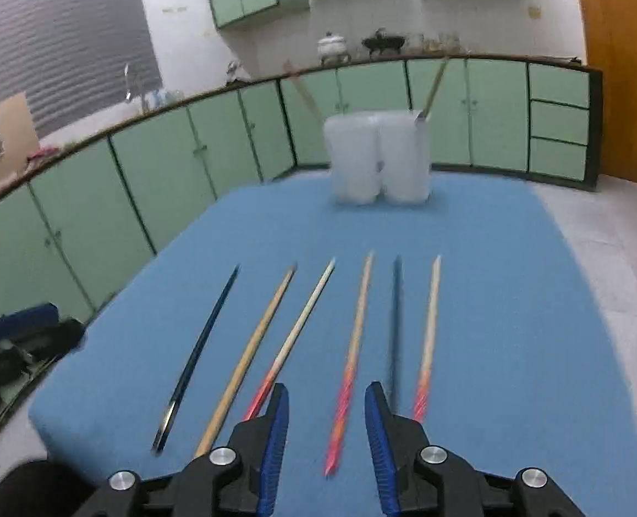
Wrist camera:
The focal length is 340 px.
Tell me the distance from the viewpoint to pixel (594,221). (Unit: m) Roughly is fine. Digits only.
1.3
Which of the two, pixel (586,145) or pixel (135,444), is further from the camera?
pixel (586,145)
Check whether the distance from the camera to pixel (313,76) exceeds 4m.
no
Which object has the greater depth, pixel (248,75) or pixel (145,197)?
pixel (248,75)
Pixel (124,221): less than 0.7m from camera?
no
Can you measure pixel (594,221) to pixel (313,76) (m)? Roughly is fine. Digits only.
1.9
